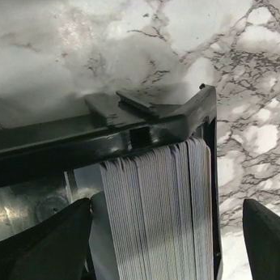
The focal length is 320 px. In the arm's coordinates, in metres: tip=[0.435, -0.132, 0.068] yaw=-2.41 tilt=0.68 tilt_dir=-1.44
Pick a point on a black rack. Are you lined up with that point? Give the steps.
Black rack: pixel (163, 116)
Where the gripper would land if lowered straight down: (168, 205)
Error right in the picture ≈ -0.008 m
Error up in the picture ≈ 0.045 m
Picture right, in the arm's axes = (cos(yaw), sin(yaw)) = (cos(-2.41), sin(-2.41)) = (-0.744, -0.668)
Picture up, in the arm's axes = (-sin(yaw), cos(yaw)) = (0.668, -0.744)
Move = error right · picture right + error up · picture up = -0.008 · (-0.744, -0.668) + 0.045 · (0.668, -0.744) = (0.036, -0.028) m
Goal = tip + move = (0.435, -0.132) + (0.036, -0.028) = (0.471, -0.160) m
Length of the move = √(0.036² + (-0.028)²) = 0.046 m
Lined up (within 0.02 m)? 0.046 ≥ 0.02, so no
